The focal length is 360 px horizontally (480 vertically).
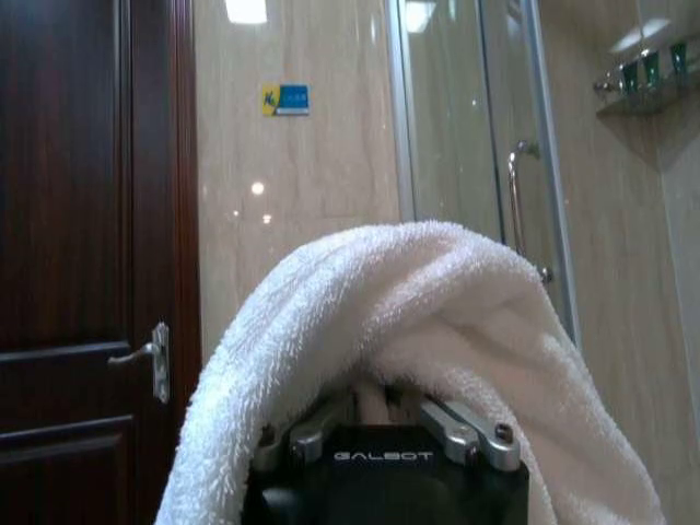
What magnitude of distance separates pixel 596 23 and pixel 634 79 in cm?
18.4

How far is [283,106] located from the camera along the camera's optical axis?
90.5 centimetres

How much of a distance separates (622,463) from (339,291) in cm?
12.7

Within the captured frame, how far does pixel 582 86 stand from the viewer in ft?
3.54

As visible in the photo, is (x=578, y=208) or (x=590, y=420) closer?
(x=590, y=420)

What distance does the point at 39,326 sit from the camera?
0.84m

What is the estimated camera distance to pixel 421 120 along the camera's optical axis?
897 millimetres

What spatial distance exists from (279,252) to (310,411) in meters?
0.76

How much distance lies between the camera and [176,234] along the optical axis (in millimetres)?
816

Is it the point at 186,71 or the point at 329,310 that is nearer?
the point at 329,310

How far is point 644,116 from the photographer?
1.09 meters

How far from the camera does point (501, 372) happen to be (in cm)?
14.8

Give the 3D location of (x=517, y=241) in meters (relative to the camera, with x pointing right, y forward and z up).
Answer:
(0.239, 0.511, 0.030)

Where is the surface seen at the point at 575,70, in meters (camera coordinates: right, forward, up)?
(0.686, 1.081, 0.453)

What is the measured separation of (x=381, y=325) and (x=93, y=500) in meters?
0.99

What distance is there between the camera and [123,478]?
833 mm
